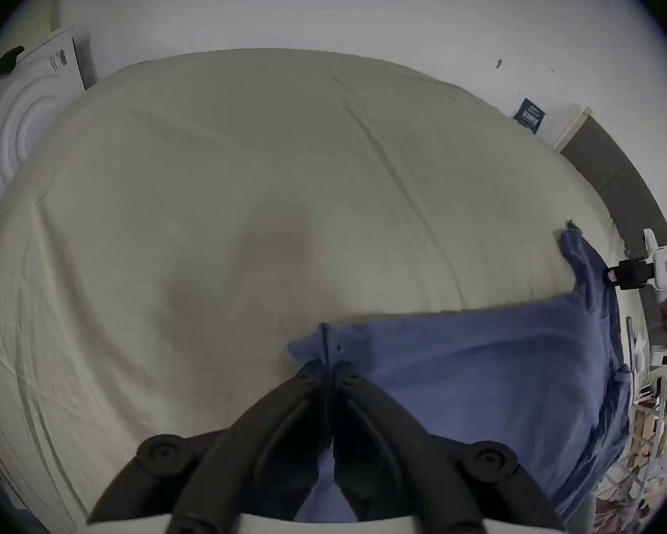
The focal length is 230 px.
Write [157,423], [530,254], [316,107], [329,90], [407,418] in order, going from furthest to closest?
[329,90] > [316,107] > [530,254] > [157,423] > [407,418]

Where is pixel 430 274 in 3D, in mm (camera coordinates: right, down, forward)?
(73, 5, 163)

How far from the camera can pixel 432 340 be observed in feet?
0.468

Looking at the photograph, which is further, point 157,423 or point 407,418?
point 157,423

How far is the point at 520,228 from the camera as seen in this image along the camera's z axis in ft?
0.736

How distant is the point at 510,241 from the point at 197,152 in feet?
1.117

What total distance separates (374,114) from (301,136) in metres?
0.128

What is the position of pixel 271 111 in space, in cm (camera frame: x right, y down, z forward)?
(-7.3, -18.5, 22.5)

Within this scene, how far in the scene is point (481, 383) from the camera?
0.478ft

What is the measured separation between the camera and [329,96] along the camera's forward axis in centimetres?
27.2

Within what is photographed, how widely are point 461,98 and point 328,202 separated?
63.0cm

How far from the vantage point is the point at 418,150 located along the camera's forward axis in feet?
0.784

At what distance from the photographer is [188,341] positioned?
11.2cm

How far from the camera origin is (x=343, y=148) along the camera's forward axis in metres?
0.210

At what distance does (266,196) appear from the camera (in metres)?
0.166

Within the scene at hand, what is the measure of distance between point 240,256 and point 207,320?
46 mm

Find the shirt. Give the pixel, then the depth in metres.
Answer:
[468, 369], 0.149 metres

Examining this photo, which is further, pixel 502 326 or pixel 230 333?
pixel 502 326

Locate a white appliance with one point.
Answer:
(15, 127)
